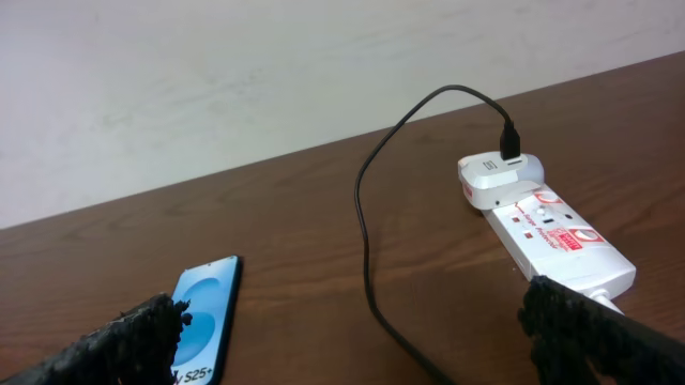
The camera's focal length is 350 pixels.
Q: Fingertips to the phone near column 208, row 283: how far?
(a) 326 mm (b) 198 mm (c) 120 mm (d) 73 mm
A: (a)
